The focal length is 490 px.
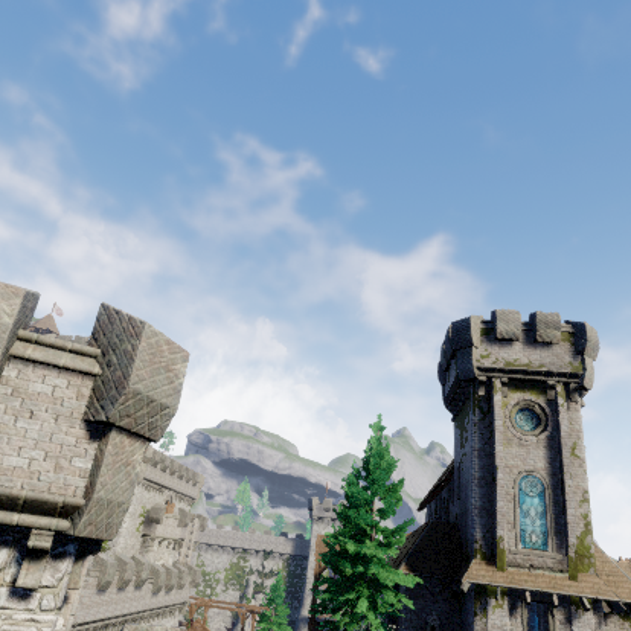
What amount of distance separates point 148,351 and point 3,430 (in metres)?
2.48

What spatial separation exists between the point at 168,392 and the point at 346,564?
73.8ft

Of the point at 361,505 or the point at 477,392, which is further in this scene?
the point at 477,392

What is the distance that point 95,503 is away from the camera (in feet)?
24.3

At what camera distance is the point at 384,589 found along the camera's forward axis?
72.0 feet

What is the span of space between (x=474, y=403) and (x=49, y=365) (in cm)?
2416

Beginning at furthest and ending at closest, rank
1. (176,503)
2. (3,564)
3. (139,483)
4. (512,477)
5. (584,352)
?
(176,503) → (139,483) → (584,352) → (512,477) → (3,564)

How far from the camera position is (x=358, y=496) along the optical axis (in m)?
23.8

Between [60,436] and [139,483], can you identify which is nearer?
[60,436]

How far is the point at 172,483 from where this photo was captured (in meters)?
62.1

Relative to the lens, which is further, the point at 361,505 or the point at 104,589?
the point at 104,589

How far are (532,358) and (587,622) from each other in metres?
13.3

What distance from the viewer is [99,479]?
7.51m

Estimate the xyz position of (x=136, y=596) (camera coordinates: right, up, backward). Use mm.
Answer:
(-14403, -22879, -37067)

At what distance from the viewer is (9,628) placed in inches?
267

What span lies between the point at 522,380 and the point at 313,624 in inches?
1378

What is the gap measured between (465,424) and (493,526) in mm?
6145

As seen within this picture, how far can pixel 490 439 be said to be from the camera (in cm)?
2644

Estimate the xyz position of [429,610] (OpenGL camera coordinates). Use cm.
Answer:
(618, -1615, -2507)

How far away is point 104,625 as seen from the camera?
32768 millimetres

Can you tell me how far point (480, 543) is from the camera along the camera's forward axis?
78.7 ft

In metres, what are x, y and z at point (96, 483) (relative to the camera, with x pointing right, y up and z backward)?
(-3.47, -2.72, -7.47)

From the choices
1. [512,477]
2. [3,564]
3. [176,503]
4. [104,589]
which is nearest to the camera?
[3,564]
